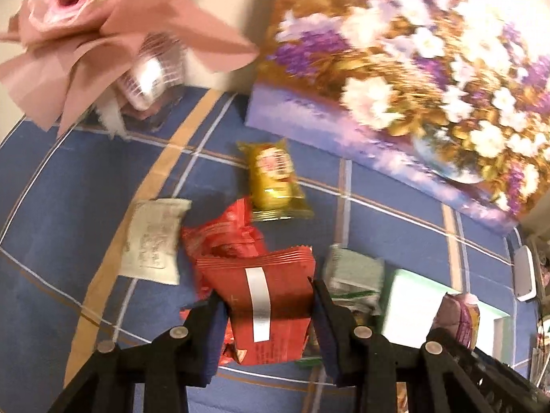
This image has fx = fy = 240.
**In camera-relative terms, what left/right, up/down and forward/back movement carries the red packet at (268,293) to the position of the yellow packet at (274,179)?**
right 0.6cm, up 7.7cm and forward 13.6cm

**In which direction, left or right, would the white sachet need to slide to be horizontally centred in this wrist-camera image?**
right

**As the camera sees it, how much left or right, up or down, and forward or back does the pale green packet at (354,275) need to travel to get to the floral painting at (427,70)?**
right 11.4cm, up 24.2cm and back 1.7cm

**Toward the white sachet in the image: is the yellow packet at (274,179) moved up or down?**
down

